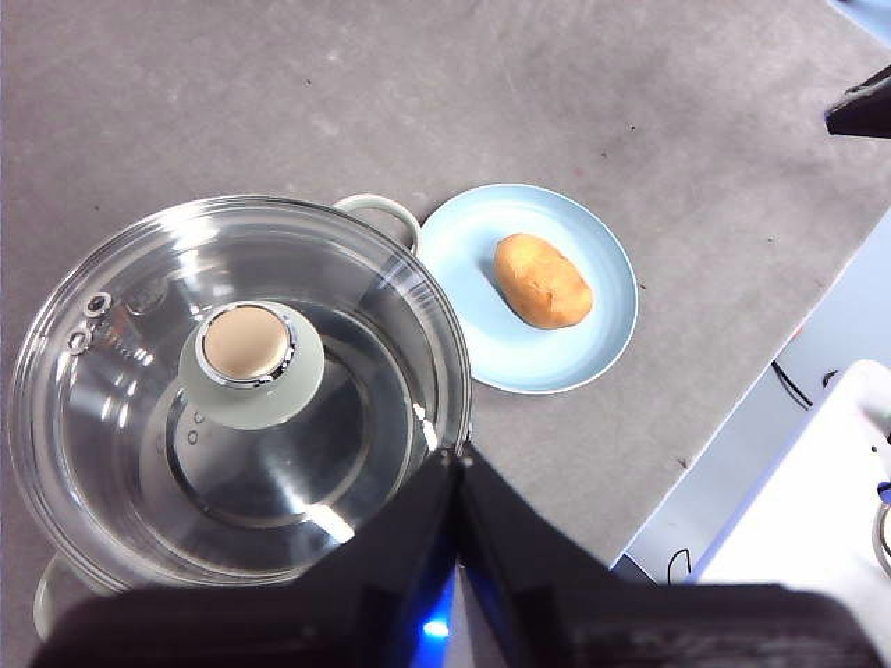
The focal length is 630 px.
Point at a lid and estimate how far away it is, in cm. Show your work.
Pixel: (245, 369)
Endpoints: (40, 520), (414, 260)
Apparent size = √((414 - 40)² + (520 - 260)²) = 455 px
Physical size ≈ 24.2 cm
Distance = focal length × physical size / apparent size = 630 × 24.2 / 455 = 33.5 cm
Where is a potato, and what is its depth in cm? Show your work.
Pixel: (543, 285)
Endpoints: (498, 243), (577, 321)
Apparent size = √((577 - 498)² + (321 - 243)²) = 111 px
Physical size ≈ 9.1 cm
Distance = focal length × physical size / apparent size = 630 × 9.1 / 111 = 51.6 cm
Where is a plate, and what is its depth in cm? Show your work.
Pixel: (521, 358)
Endpoints: (491, 186), (581, 385)
Apparent size = √((581 - 491)² + (385 - 186)²) = 218 px
Physical size ≈ 20.0 cm
Distance = focal length × physical size / apparent size = 630 × 20.0 / 218 = 57.8 cm
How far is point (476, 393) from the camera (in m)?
0.520
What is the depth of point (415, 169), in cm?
59.8
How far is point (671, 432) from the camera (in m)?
0.534
